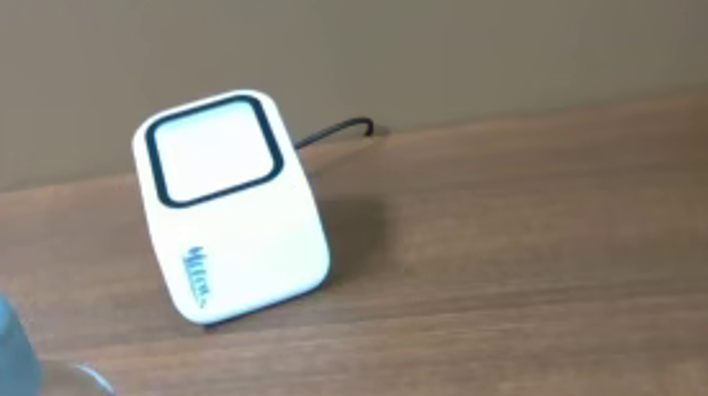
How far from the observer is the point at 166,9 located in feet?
2.038

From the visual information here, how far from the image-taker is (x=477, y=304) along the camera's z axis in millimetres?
432

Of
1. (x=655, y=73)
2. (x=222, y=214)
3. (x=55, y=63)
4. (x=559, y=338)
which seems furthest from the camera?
(x=55, y=63)

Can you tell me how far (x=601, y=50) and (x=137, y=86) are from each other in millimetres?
354

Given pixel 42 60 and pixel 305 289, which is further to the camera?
pixel 42 60

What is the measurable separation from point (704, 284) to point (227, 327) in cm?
25.0

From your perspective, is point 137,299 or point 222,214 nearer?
point 222,214

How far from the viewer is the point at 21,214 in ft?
2.188

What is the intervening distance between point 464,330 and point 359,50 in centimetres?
27.1

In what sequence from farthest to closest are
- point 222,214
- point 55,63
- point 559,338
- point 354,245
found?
point 55,63 → point 354,245 → point 222,214 → point 559,338

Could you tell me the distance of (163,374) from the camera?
44.2 cm

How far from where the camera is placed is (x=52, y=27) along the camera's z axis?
64.1 centimetres

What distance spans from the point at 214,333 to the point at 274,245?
5.8 cm

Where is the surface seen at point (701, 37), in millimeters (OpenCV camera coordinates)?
(248, -115, 577)

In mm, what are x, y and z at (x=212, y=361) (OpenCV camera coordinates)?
(-73, 84, 442)

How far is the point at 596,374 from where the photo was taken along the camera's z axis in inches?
14.51

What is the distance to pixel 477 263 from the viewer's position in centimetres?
46.5

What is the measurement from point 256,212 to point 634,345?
0.205m

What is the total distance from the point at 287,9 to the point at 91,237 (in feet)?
0.706

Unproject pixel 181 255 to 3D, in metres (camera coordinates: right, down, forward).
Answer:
(-0.091, 0.030, 0.451)

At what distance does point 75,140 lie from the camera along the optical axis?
0.690m

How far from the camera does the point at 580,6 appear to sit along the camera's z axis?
578 mm
